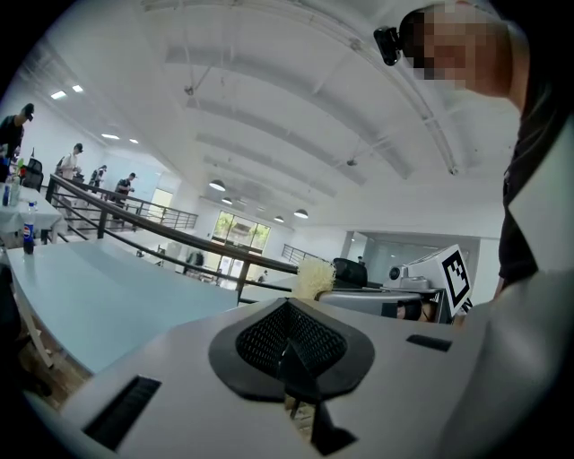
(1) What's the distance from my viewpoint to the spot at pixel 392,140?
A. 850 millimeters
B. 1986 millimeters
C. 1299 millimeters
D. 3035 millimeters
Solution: B
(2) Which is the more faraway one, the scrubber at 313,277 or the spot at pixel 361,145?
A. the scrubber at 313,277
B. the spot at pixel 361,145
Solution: B
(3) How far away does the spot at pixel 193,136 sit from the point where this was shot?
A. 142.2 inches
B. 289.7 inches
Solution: A
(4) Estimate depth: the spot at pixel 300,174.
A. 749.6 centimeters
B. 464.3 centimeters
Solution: B
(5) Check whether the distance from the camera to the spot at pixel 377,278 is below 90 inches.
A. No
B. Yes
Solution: A
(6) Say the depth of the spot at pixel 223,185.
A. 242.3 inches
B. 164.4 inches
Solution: B
